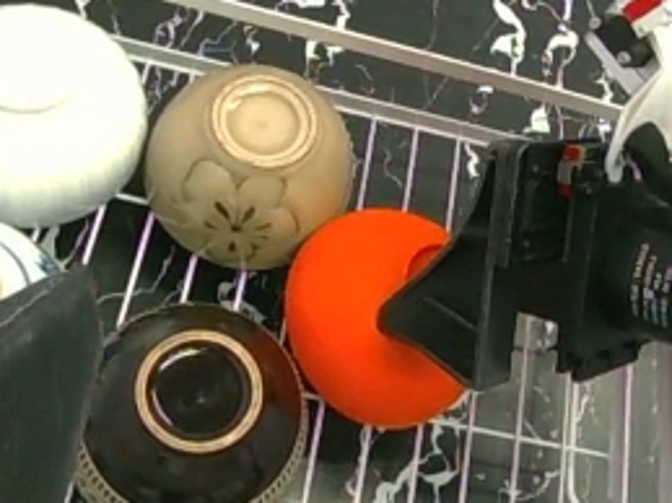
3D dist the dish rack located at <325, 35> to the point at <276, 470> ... 21.9 centimetres
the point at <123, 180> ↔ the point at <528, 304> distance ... 22.2 centimetres
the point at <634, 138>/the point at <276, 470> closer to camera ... The point at <634, 138>
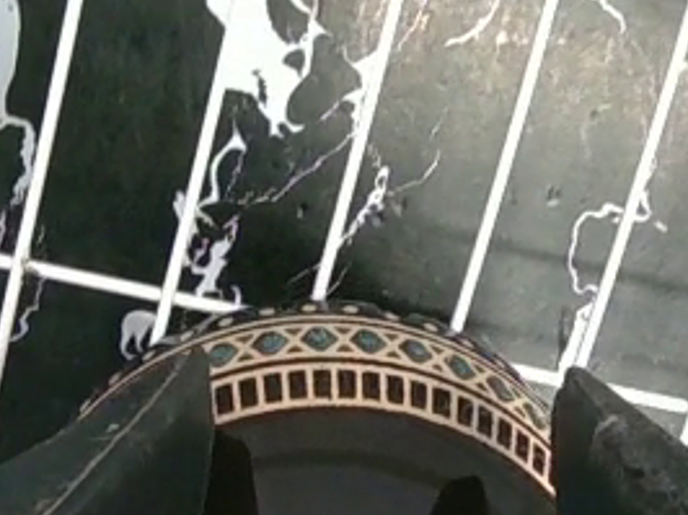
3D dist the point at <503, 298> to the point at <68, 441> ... 14.3 centimetres
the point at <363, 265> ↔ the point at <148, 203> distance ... 5.0 centimetres
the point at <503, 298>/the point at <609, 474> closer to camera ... The point at <609, 474>
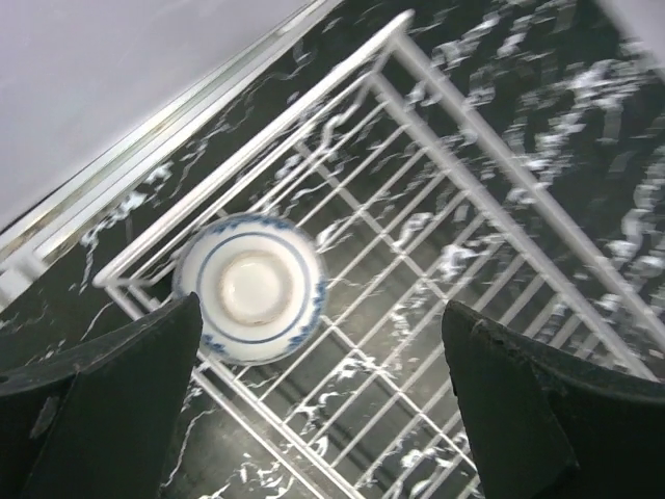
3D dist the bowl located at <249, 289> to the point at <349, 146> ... 19.3 centimetres
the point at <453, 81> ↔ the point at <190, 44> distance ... 25.7 centimetres
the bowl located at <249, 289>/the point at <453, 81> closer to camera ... The bowl located at <249, 289>
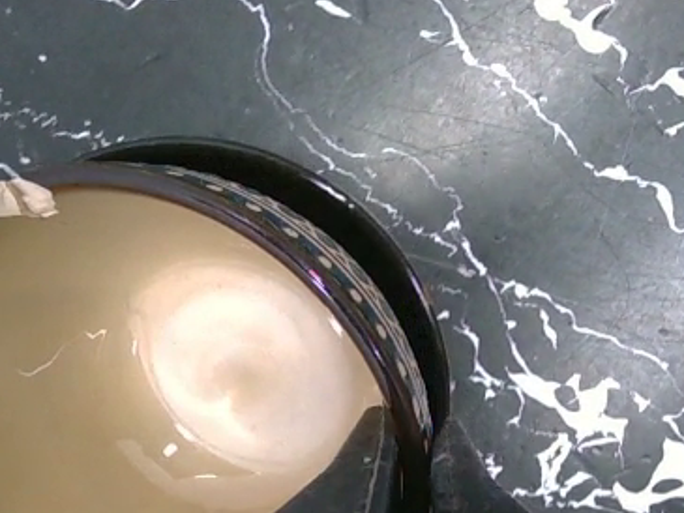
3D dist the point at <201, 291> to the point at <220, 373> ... 2.0 centimetres
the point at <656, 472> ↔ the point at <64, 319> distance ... 17.2 centimetres
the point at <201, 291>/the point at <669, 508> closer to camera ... The point at <201, 291>
